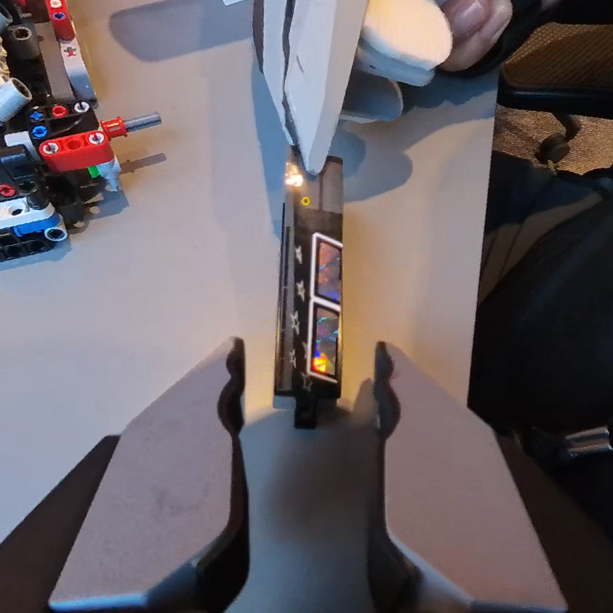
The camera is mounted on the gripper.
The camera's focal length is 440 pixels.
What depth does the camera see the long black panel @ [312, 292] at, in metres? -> About 0.152 m
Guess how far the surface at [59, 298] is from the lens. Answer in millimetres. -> About 173 mm
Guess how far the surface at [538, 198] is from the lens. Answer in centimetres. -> About 32.5 cm
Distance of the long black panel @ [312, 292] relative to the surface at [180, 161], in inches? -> About 4.0 in
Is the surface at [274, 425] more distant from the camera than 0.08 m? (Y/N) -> Y
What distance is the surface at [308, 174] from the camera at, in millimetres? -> About 162 mm
